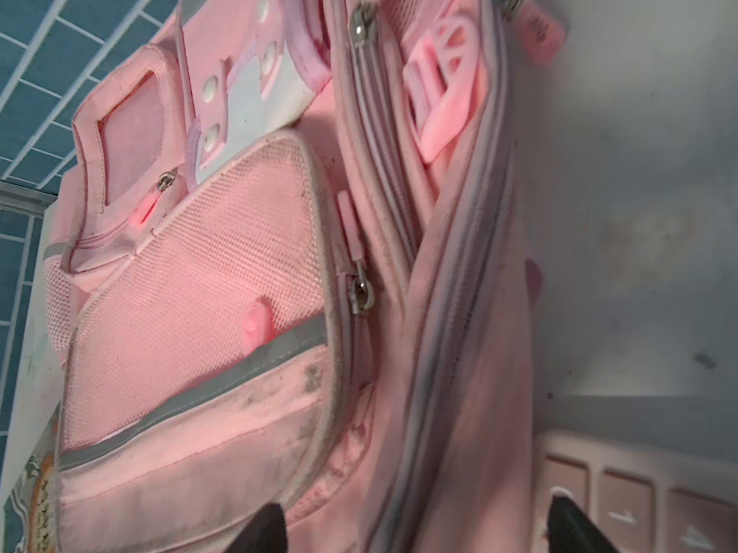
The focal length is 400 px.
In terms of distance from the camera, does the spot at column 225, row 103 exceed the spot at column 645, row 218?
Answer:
Yes
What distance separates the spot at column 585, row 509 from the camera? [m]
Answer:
Approximately 0.109 m
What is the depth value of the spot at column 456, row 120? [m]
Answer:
Approximately 0.121 m
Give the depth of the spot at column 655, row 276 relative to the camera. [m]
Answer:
Approximately 0.121 m
